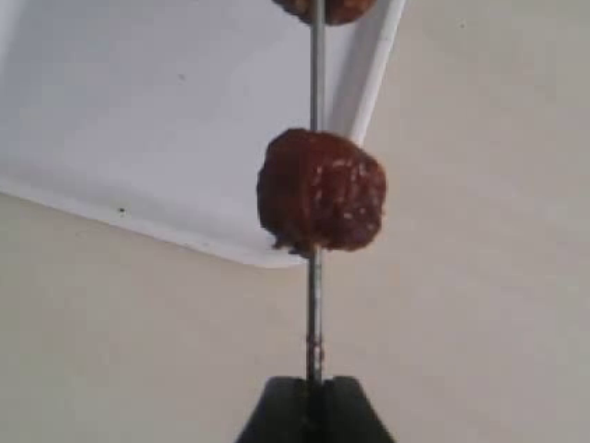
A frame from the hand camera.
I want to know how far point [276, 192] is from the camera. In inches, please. Estimated at 4.2 in.
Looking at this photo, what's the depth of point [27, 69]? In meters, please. About 0.332 m from the camera.
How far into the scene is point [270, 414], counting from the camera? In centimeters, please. The camera is 9.9 cm from point [270, 414].
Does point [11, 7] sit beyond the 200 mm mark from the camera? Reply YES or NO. YES.
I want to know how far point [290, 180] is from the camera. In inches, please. Around 4.1 in.
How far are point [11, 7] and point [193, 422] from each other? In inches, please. About 8.4 in, straight-line.
